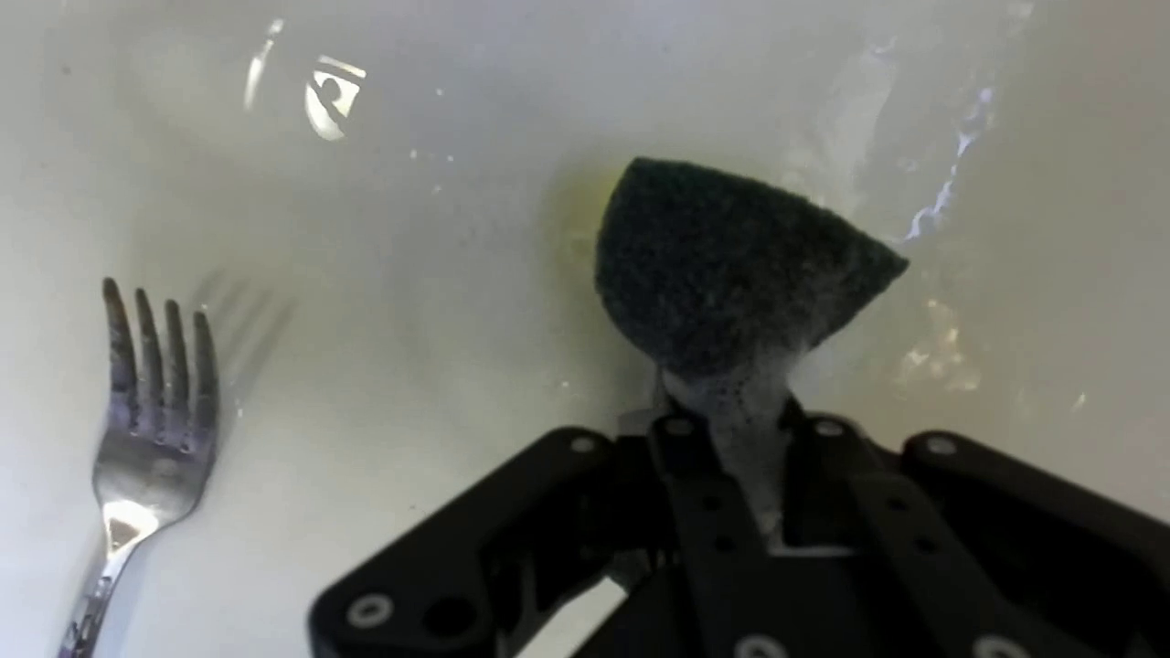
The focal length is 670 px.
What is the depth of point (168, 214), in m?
0.16
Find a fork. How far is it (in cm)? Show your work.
Pixel: (155, 465)
Edges: (92, 468), (207, 482)
Span in pixels = sqrt((207 - 92)^2 + (482 - 468)^2) = 116 px
True span: about 2.8 cm
Depth = focal length * true span / span in pixels = 670 * 2.8 / 116 = 16.2 cm
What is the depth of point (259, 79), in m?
0.15
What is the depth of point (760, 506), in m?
0.14
